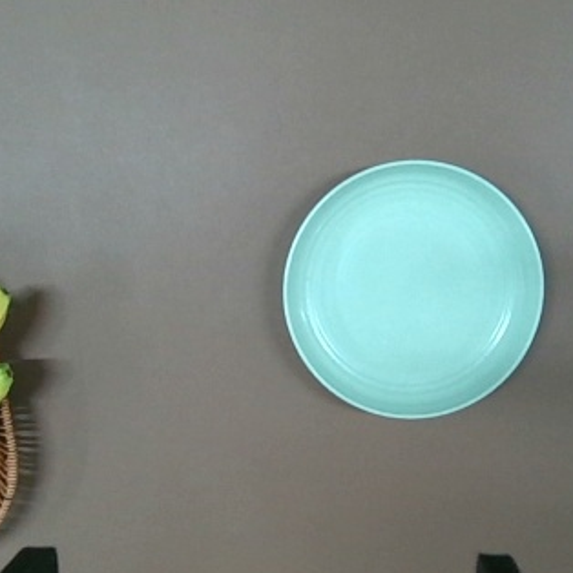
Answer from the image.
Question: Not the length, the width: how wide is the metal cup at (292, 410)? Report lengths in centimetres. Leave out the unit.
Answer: not in this picture

